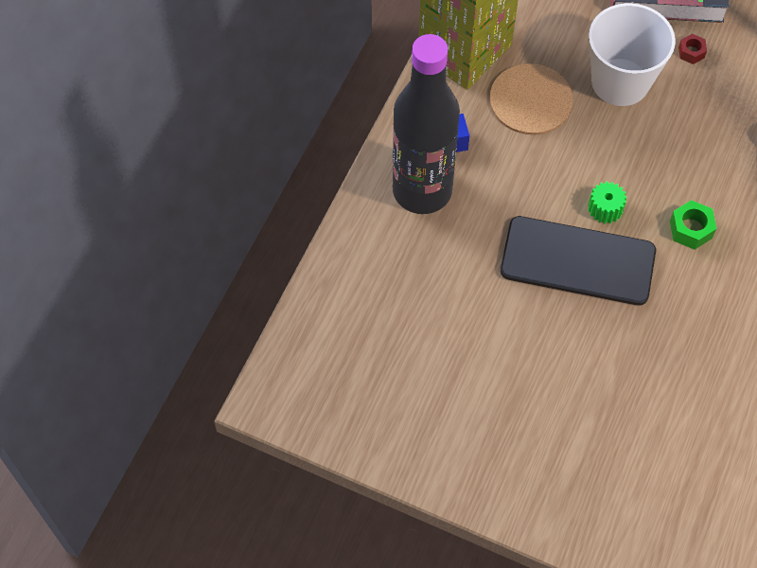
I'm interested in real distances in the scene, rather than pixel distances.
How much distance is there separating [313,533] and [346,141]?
0.71 meters

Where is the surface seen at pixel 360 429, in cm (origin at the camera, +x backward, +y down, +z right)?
(-128.5, 13.3, -1.6)

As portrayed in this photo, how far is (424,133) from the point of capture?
126.1 centimetres

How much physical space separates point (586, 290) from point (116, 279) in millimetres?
759

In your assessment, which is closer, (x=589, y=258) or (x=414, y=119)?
(x=414, y=119)

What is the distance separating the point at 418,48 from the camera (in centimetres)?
119.4

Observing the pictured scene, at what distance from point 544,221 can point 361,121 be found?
1.18 m

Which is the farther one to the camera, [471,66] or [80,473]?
[80,473]

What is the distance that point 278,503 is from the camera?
2.19m

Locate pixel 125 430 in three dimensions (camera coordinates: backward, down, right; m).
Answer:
(-2.137, 0.222, -0.384)

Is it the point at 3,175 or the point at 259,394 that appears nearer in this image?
the point at 259,394

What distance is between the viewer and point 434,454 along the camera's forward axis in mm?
1274

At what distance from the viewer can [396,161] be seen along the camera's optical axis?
1.33 meters

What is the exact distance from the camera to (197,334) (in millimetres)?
2296

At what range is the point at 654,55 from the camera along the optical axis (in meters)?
1.43

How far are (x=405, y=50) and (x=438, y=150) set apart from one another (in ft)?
4.36

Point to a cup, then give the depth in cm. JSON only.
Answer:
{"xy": [628, 48], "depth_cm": 145.4}

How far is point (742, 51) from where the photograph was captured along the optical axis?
4.840 feet

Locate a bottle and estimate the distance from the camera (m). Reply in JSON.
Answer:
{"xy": [425, 132], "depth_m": 1.259}
